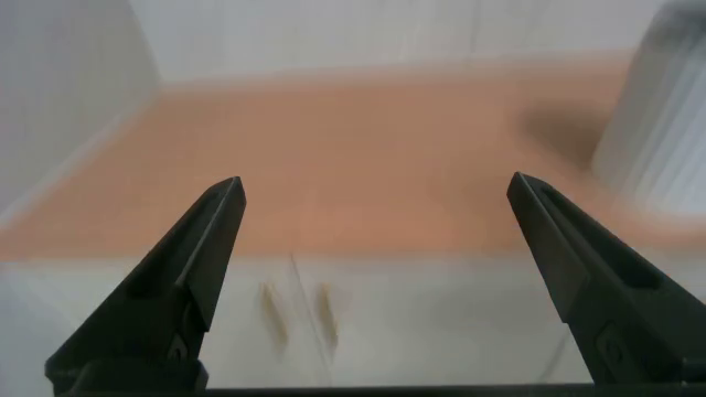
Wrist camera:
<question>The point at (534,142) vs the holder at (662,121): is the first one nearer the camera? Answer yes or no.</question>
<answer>no</answer>
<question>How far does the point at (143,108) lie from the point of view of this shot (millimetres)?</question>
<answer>Estimated at 770 mm.</answer>
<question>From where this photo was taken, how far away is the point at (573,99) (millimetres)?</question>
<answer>Depth: 649 mm.</answer>
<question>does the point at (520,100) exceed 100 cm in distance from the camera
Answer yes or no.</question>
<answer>no</answer>
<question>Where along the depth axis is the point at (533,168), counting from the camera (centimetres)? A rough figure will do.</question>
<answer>Somewhere near 50 cm.</answer>
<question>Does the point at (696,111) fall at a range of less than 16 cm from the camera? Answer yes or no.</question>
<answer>no</answer>
